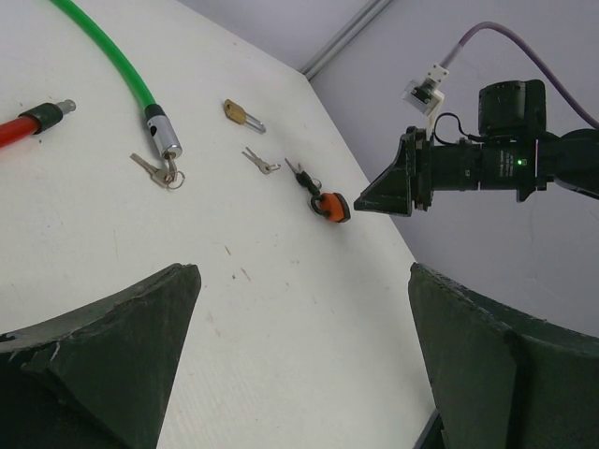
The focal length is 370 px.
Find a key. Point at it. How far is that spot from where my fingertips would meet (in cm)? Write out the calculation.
Where the fingertips would meet: pixel (300, 272), depth ≈ 14.9 cm
Key: pixel (159, 175), depth ≈ 32.9 cm
Ahead = object depth - fingertip depth = 32.9 - 14.9 = 18.0 cm
Right of the fingertips ≈ -12.6 cm
Down from the fingertips ≈ -6.6 cm
Distance = sqrt(ahead^2 + right^2 + down^2) = sqrt(18.0^2 + (-12.6)^2 + (-6.6)^2) = 22.9 cm
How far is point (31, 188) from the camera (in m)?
0.24
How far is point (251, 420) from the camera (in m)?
0.27
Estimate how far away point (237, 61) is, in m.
0.62
